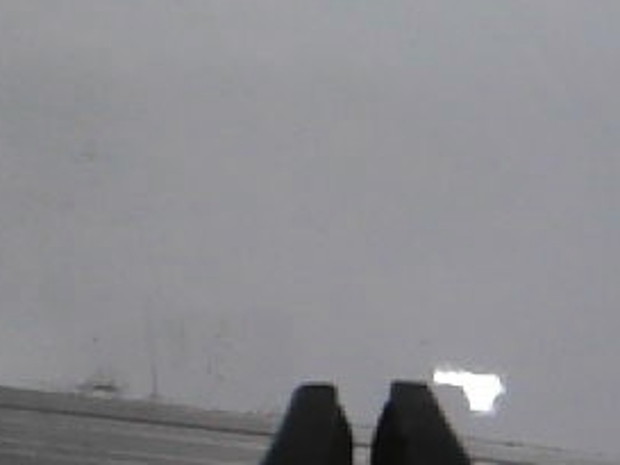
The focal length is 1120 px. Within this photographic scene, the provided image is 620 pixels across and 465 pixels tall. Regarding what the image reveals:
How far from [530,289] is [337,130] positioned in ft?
0.129

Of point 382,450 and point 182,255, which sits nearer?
point 382,450

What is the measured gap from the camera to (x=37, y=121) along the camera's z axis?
0.592 ft

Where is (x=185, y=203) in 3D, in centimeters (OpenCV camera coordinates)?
(-2.0, -0.5, 17.9)

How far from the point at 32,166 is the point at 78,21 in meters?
0.024

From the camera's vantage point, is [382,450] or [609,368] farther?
[609,368]

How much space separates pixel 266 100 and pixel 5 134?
4.2 cm

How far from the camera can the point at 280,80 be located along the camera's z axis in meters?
0.178

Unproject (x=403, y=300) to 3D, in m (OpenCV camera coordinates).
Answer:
(0.015, 0.011, 0.176)

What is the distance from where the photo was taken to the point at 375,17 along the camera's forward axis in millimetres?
177

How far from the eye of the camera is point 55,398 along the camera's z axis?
0.570ft

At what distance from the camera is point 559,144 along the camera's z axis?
6.86 inches

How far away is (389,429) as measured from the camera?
0.103 m

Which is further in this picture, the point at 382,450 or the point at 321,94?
the point at 321,94

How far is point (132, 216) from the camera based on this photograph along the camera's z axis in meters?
0.179

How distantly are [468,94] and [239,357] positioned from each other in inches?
2.16

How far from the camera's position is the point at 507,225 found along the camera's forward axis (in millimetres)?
175

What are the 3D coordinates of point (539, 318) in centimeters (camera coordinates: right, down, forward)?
(3.6, 1.3, 17.4)

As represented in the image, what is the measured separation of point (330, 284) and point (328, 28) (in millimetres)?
41

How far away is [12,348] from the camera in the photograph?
0.588ft

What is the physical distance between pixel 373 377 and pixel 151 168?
0.048m
